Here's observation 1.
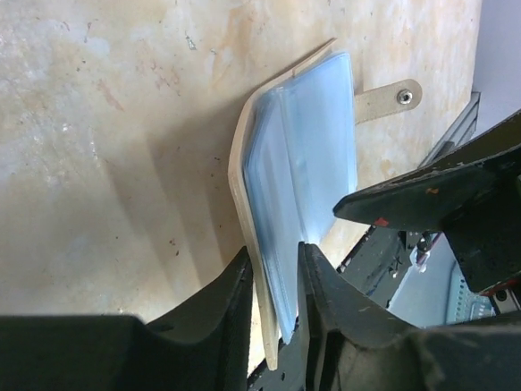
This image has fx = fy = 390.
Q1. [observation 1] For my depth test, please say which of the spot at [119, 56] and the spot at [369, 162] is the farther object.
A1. the spot at [369, 162]

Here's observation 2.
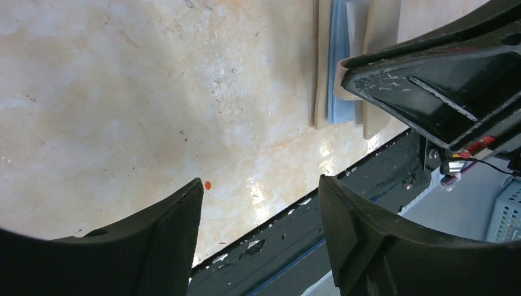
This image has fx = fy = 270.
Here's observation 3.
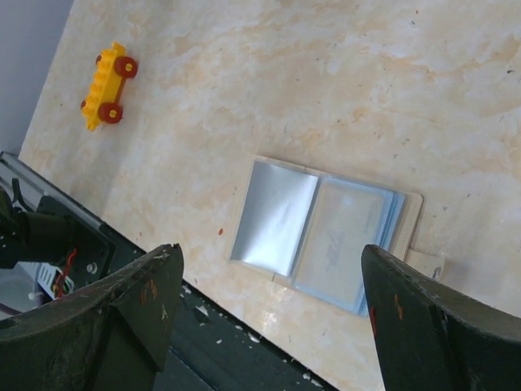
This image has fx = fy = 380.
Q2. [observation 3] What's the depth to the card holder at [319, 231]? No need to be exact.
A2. 30 cm

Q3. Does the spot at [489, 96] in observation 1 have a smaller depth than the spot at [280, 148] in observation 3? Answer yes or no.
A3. no

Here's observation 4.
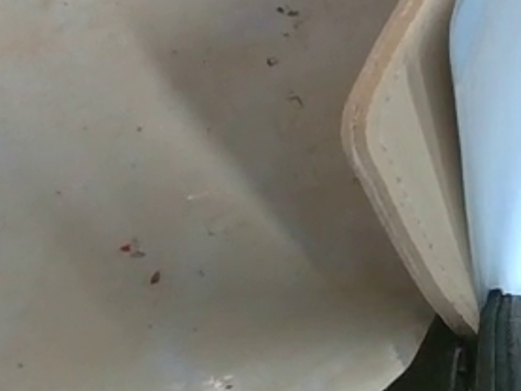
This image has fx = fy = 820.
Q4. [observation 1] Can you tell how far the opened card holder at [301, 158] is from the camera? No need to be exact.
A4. 19 cm

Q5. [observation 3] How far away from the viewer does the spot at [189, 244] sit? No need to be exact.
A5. 40 cm

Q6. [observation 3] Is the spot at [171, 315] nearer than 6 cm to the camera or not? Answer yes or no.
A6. no

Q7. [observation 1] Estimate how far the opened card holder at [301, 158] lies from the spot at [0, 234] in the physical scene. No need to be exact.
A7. 13 cm

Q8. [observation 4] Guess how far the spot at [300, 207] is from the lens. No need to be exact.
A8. 13 cm

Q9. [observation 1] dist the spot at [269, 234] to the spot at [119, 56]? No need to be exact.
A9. 8 cm

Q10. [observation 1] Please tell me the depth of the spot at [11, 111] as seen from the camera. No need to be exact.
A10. 10 cm

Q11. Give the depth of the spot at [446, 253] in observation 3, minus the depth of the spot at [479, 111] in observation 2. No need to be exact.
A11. 10 cm

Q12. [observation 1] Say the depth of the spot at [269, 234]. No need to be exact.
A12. 16 cm

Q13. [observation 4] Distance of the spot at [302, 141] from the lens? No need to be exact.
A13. 12 cm

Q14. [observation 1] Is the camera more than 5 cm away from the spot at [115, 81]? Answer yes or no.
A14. yes

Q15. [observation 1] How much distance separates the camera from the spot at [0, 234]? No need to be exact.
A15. 10 cm

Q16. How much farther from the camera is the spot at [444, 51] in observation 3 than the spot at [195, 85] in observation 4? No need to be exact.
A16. 17 cm

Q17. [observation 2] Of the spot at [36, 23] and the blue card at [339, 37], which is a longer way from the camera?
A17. the blue card at [339, 37]

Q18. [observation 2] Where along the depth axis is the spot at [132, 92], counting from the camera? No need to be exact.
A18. 15 cm

